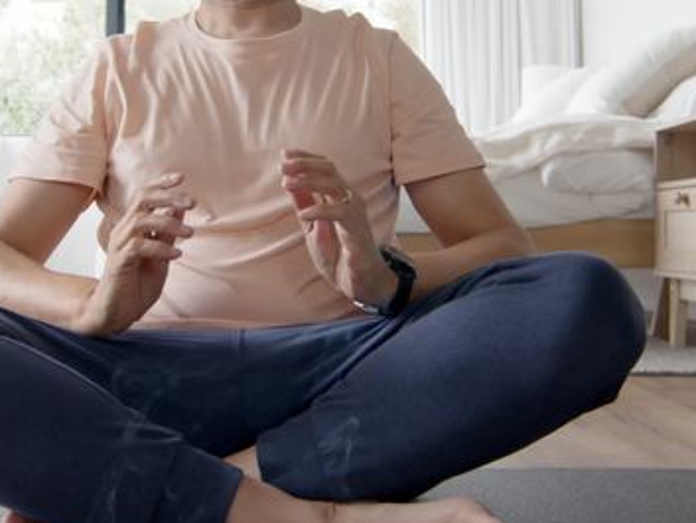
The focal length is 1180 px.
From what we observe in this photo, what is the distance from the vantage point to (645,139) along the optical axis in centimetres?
367

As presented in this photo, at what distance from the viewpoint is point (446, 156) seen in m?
1.36

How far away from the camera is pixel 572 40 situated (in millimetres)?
6106

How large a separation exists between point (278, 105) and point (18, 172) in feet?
1.03

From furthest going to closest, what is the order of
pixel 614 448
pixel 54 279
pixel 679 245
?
1. pixel 679 245
2. pixel 614 448
3. pixel 54 279

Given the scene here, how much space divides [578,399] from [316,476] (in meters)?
0.26

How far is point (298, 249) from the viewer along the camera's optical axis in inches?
51.3

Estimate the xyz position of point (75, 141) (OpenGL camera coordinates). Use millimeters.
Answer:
(-318, 140, -1356)

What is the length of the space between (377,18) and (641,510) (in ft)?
16.9

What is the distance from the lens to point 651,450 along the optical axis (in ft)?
6.36

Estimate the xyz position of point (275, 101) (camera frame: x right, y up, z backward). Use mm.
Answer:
(-85, 185, -1358)

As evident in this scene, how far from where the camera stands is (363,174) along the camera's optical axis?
1.35 metres

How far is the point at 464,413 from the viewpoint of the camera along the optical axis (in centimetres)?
113

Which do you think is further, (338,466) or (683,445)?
(683,445)

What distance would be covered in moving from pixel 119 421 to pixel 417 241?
2.59 metres

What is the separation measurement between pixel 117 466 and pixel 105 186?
481 mm

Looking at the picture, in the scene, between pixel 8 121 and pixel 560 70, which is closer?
pixel 560 70

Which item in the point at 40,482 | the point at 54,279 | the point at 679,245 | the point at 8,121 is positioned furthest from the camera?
the point at 8,121

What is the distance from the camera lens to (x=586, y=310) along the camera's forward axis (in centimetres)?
111

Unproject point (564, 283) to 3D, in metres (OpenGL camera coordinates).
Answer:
(0.20, -0.02, -1.12)

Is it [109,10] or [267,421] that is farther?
[109,10]

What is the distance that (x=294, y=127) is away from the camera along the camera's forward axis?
52.6 inches

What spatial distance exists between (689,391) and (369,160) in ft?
5.12
